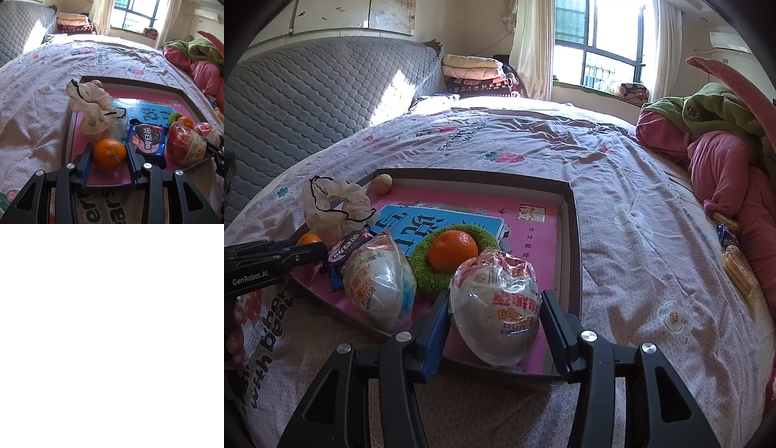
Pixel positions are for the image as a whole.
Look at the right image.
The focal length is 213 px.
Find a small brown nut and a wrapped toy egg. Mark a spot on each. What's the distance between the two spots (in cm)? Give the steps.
Small brown nut: at (381, 184), depth ≈ 27.5 cm
Wrapped toy egg: at (497, 315), depth ≈ 8.8 cm
Offset in the image plane ≈ 21.0 cm
Depth offset = 27.5 − 8.8 = 18.7 cm
Total distance = √(offset in the image plane² + depth offset²) = √(21.0² + 18.7²) = 28.1 cm
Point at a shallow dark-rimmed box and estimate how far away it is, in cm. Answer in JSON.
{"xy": [575, 242], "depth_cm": 17.0}
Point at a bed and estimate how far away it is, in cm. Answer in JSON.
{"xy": [621, 179], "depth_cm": 33.5}
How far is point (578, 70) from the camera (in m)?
2.252
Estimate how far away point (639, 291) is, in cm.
15.8
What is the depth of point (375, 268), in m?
0.109
